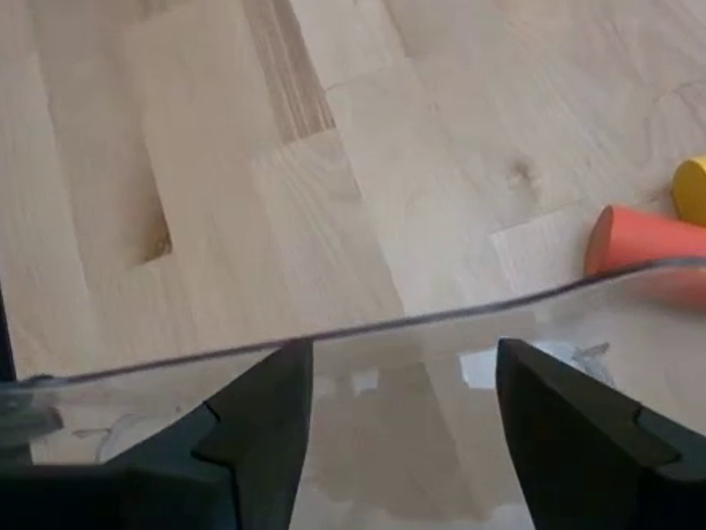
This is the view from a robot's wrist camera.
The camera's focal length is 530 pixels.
1. Can you tell me which is farther away, the point at [601, 233] or the point at [42, 341]?
The point at [42, 341]
2. How far into the scene is the point at [47, 154], counting from the camera? Round it.
11 inches
3. What's the distance to the point at [550, 344] from the camera position? Round it.
9 inches
4. In this picture, how far from the camera is the point at [380, 260]? Round it.
9 inches
5. depth of the point at [120, 278]
Round it.
10 inches
